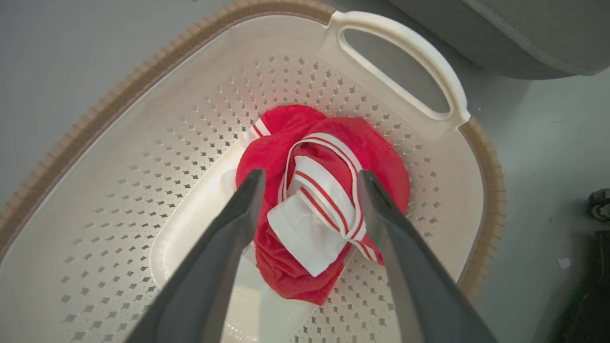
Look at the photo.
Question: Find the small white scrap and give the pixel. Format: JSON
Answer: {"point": [564, 262]}

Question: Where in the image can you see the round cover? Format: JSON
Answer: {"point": null}

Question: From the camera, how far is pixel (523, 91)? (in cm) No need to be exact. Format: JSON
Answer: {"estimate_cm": 36}

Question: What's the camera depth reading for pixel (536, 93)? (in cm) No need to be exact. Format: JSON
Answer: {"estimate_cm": 36}

